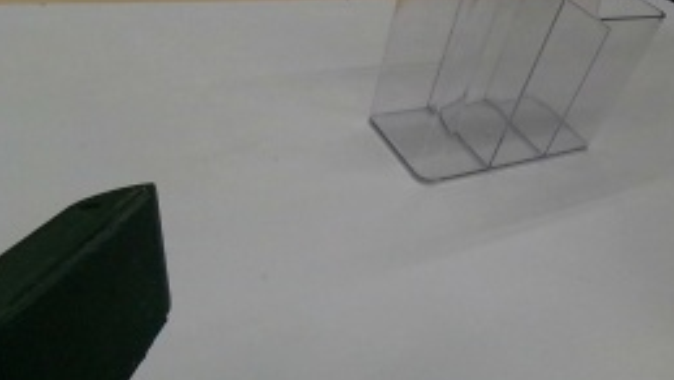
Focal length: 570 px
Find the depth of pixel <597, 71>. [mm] 273
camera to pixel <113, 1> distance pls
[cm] 39.7
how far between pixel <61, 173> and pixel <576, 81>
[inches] 9.4
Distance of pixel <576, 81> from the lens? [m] 0.271
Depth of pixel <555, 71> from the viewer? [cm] 25.9
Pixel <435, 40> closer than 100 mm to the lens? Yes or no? no
